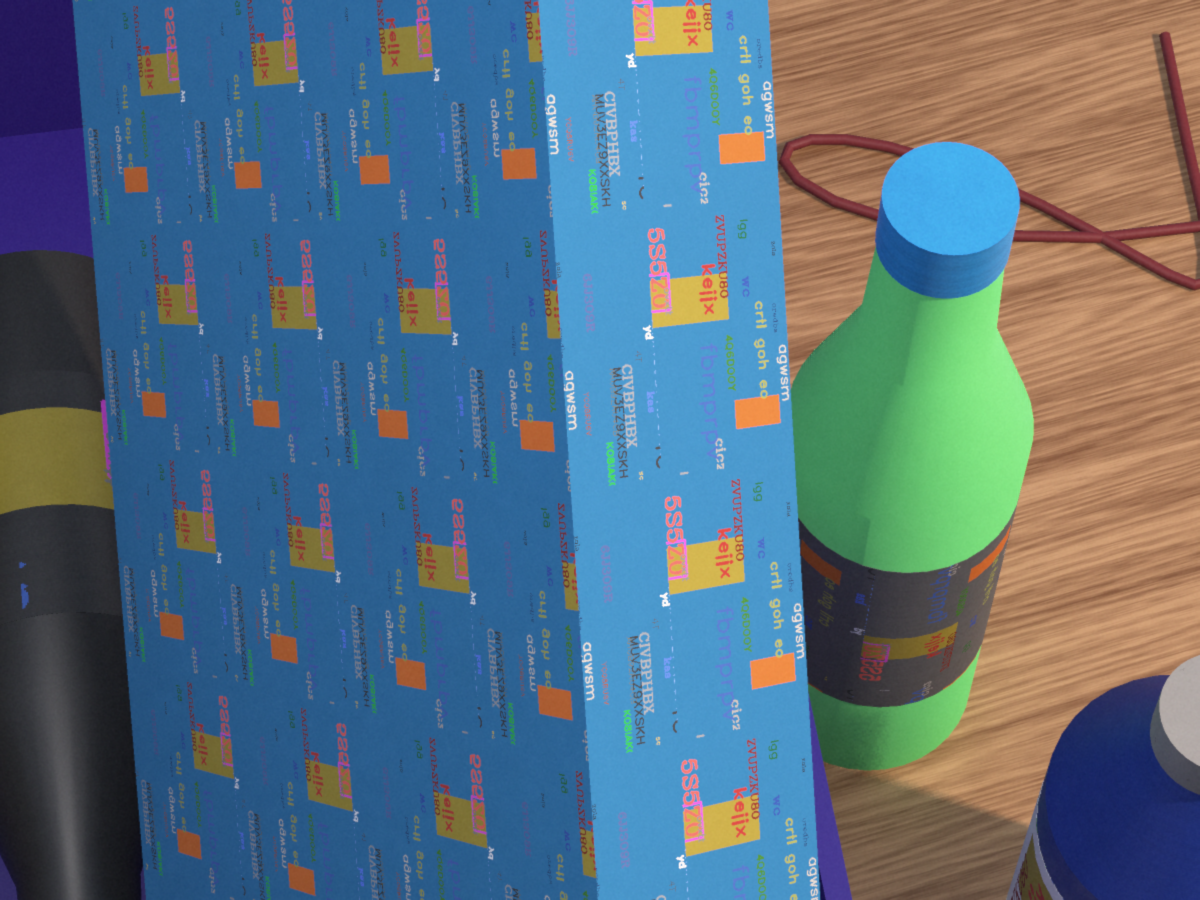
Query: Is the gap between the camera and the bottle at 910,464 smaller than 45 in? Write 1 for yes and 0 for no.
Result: 1
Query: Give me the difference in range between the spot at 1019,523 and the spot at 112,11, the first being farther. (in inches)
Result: 6.3 in
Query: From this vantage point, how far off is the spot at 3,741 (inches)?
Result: 31.9 in
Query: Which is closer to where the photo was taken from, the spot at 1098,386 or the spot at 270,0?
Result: the spot at 270,0
